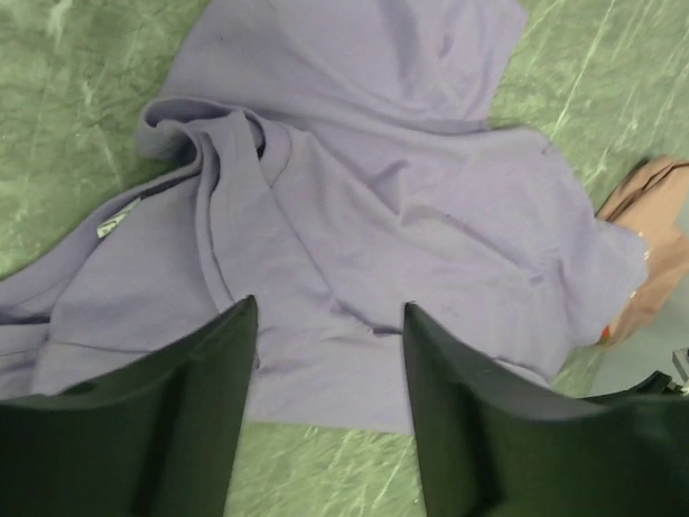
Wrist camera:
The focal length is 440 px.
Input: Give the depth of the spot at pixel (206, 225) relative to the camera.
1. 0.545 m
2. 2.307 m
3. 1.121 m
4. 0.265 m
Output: 4
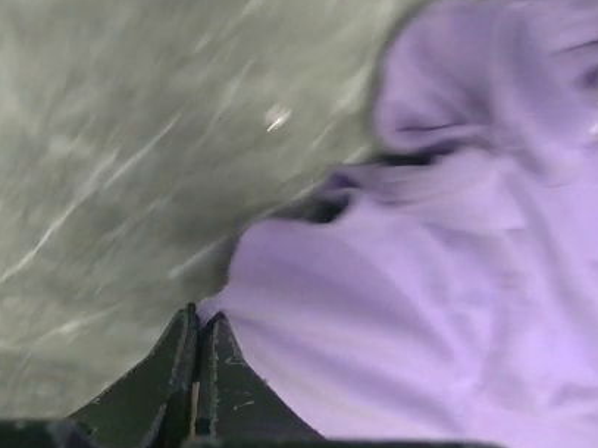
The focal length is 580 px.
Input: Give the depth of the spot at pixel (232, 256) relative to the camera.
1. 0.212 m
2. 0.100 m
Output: 1
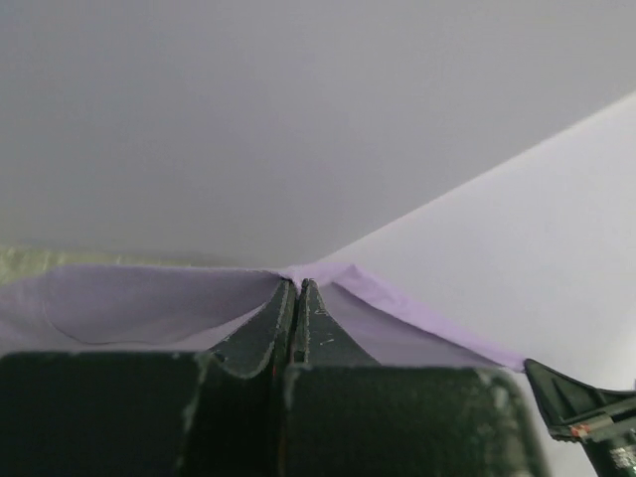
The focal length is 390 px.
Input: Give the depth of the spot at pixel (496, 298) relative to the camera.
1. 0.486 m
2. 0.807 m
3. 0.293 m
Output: 2
